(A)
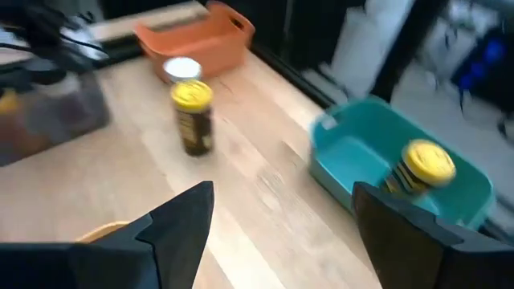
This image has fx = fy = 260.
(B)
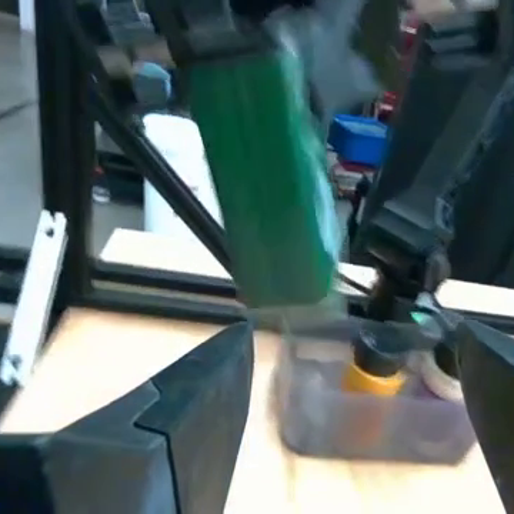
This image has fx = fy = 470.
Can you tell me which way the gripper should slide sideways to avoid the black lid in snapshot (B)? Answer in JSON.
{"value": "left"}
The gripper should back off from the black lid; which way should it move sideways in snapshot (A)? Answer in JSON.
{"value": "right"}
